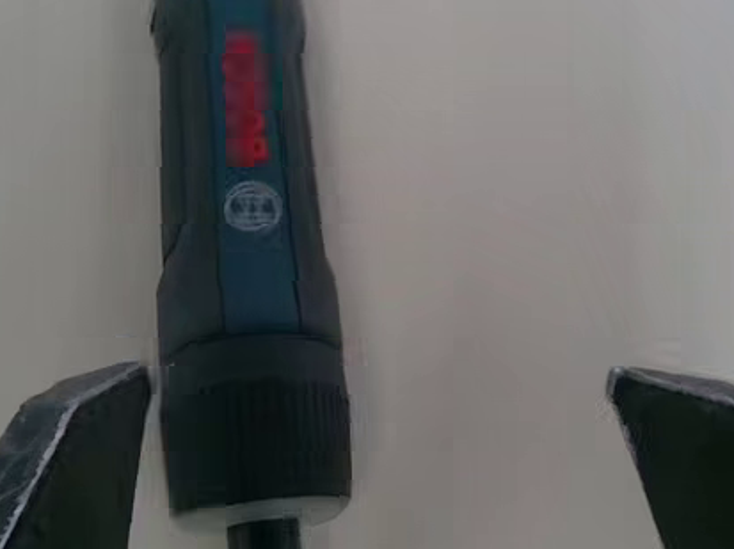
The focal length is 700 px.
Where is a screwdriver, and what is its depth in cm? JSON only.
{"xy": [237, 237], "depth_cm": 14.7}
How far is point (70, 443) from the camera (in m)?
0.071
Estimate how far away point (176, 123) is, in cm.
16.0
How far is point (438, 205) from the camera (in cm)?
19.0
